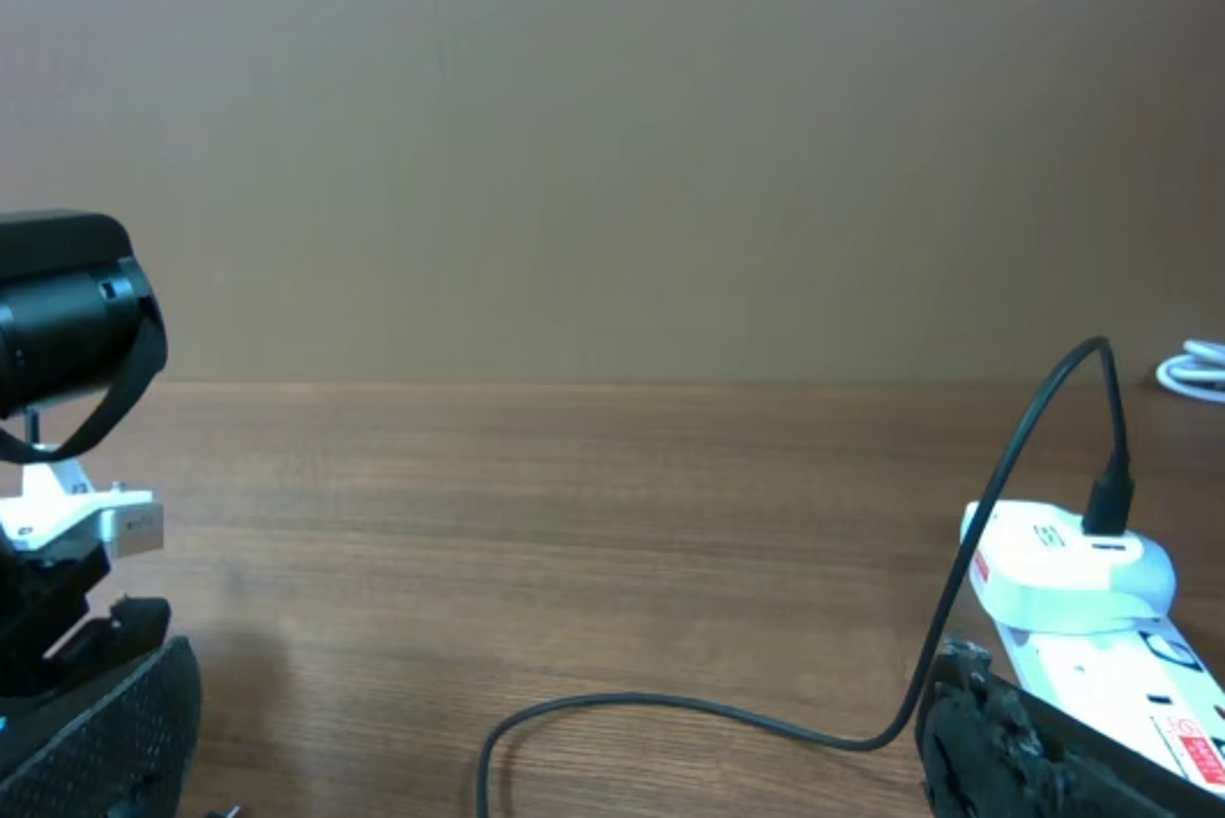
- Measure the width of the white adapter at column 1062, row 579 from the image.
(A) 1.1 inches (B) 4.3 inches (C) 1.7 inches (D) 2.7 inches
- C
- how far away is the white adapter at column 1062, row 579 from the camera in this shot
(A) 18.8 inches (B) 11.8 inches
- B
